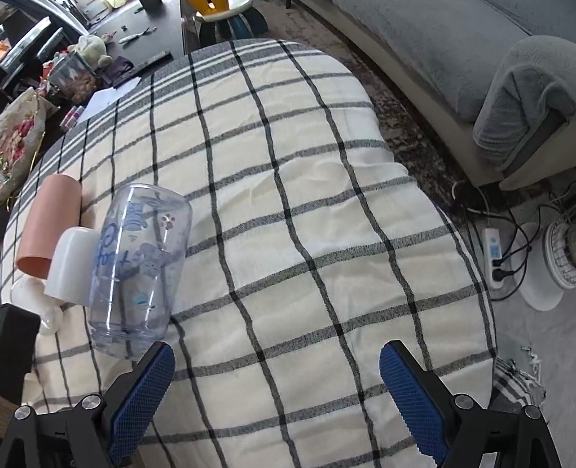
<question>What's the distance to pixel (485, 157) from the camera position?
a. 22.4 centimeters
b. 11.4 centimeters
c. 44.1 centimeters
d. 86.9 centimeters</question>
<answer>c</answer>
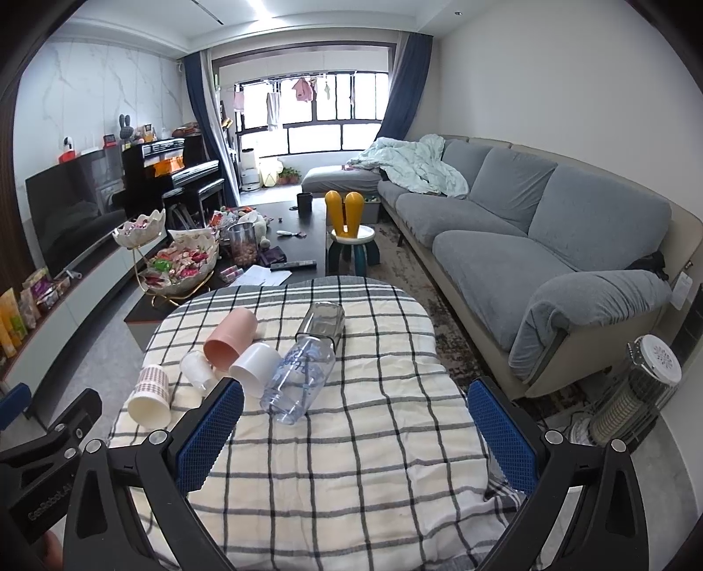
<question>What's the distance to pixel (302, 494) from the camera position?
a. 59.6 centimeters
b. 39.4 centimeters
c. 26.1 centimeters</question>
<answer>c</answer>
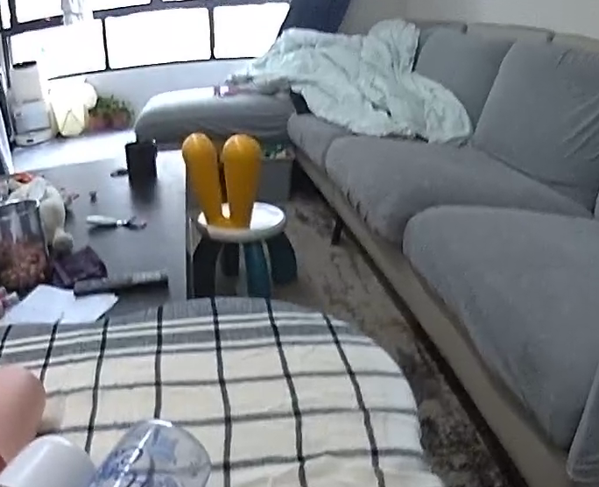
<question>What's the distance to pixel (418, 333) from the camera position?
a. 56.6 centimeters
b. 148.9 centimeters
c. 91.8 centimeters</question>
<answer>b</answer>
